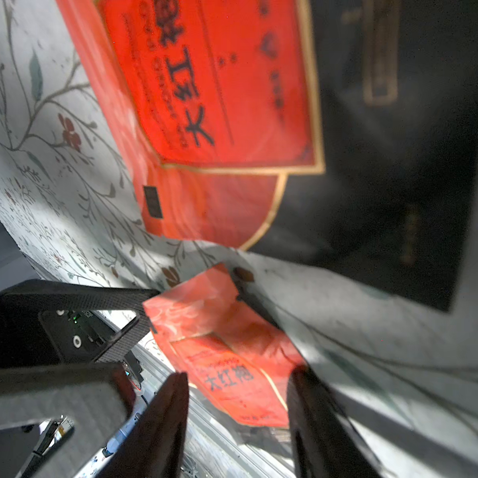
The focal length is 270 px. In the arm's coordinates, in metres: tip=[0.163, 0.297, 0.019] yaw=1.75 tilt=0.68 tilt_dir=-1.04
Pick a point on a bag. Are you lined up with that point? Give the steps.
Bag: at (293, 116)
Spot straight below the gripper: (252, 372)
Error right in the image ≈ 0.002 m
Error up in the image ≈ 0.085 m
Image right, in the arm's axes = (cos(yaw), sin(yaw)) = (cos(1.75), sin(1.75)) = (-0.178, 0.984)
Image up, in the arm's axes = (-sin(yaw), cos(yaw)) = (-0.984, -0.178)
Move = error right · image right + error up · image up = 0.002 · (-0.178, 0.984) + 0.085 · (-0.984, -0.178) = (-0.084, -0.013) m
Target = tip + move = (0.163, 0.297) + (-0.084, -0.013) = (0.079, 0.284) m
Distance to move = √((-0.084)² + (-0.013)²) = 0.085 m
Lined up (within 0.02 m)? 0.085 ≥ 0.02, so no
